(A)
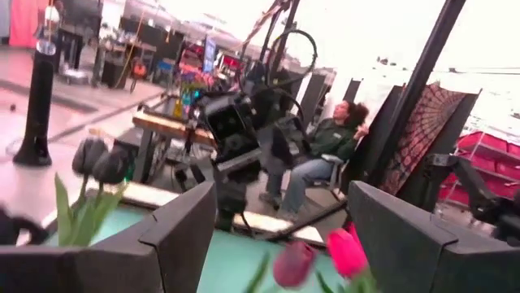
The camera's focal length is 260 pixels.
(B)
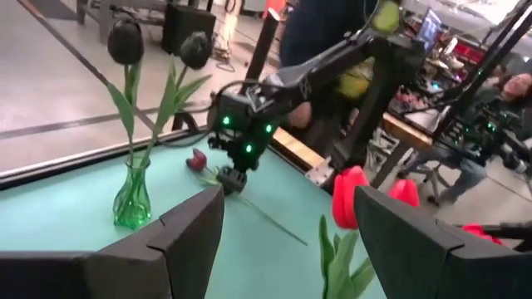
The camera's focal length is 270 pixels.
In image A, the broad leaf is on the left.
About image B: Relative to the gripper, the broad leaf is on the left.
